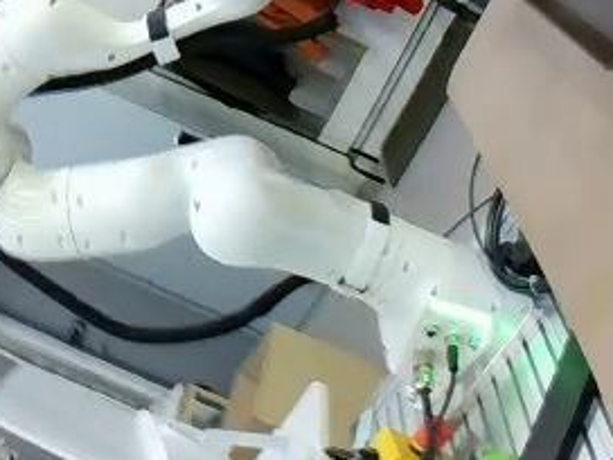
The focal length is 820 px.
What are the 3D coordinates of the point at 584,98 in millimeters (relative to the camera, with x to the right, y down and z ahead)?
(241, -113, 674)

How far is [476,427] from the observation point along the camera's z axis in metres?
0.903

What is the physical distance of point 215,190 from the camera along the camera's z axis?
0.876 m

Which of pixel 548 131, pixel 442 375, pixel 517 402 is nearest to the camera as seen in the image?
pixel 548 131

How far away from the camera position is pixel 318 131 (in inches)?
183.77

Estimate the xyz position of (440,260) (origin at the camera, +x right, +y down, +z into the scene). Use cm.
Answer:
(15.7, 3.5, 94.5)

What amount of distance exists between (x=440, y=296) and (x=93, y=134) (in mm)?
3478

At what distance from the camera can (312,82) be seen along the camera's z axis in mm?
4537

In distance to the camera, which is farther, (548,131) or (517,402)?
(517,402)

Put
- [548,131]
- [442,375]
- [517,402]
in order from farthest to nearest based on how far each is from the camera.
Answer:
[442,375], [517,402], [548,131]

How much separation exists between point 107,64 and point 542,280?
0.549 metres

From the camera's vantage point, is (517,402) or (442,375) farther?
(442,375)

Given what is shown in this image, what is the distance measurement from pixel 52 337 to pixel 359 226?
4.593 metres

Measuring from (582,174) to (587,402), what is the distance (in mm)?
236

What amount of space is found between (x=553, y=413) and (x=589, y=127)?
27.8 centimetres

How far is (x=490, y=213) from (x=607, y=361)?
1.746 feet

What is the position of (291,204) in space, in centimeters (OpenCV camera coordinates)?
(-1.6, -2.8, 88.9)

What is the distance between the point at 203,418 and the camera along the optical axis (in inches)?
144.21

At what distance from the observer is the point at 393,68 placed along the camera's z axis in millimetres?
4479

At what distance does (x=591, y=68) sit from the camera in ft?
2.239

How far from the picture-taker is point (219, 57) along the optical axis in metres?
4.259

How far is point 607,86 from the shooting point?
638mm
